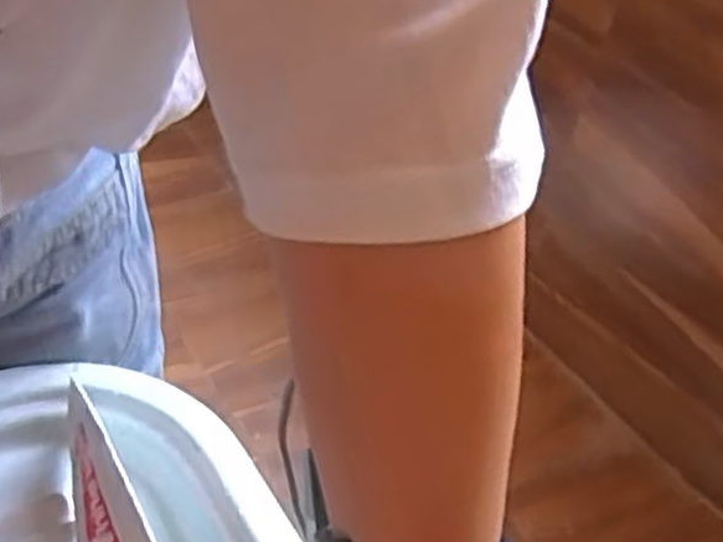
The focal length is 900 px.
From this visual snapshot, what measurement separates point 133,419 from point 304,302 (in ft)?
0.799

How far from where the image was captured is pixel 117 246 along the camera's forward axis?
0.477 meters

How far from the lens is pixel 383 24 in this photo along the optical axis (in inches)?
8.22

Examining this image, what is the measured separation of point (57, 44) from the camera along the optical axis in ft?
0.812

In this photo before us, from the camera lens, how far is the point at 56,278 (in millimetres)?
452

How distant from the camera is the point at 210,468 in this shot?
0.442 m

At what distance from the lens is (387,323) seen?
0.795 ft

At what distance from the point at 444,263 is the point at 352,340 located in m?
0.034

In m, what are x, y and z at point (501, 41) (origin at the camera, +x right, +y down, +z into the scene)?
(0.031, -0.053, 0.215)

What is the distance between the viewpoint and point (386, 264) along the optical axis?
0.239m

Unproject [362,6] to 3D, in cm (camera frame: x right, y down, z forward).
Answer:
(-0.1, -6.0, 20.8)

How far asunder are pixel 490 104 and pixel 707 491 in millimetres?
1386

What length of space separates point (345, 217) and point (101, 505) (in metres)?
0.255

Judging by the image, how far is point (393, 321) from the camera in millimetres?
242

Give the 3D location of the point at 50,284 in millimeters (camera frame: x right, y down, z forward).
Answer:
(-164, 7, 451)

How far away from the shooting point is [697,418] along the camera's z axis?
1.454 m
